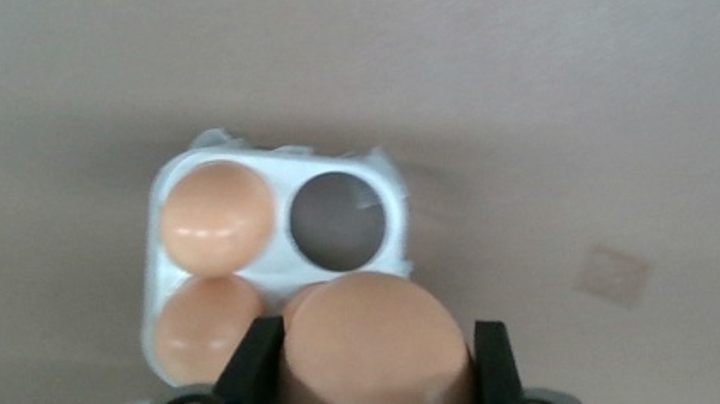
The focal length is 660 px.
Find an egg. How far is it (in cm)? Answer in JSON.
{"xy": [219, 207], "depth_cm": 25.1}
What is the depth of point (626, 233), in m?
0.30
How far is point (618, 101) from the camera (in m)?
0.29
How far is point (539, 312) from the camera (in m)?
0.30
